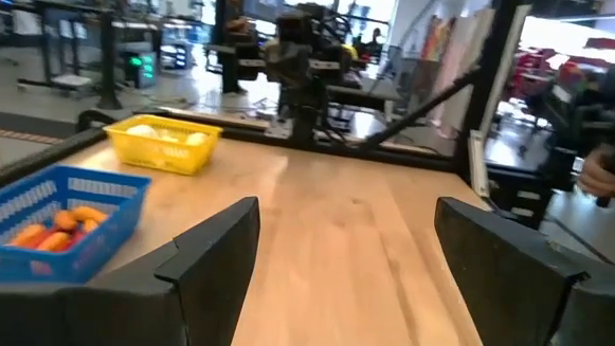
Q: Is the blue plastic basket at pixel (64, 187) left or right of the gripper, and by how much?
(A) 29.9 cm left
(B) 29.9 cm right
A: A
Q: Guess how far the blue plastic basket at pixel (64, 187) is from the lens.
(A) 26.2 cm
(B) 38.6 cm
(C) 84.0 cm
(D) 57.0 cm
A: B
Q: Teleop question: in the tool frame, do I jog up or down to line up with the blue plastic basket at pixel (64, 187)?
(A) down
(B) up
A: A
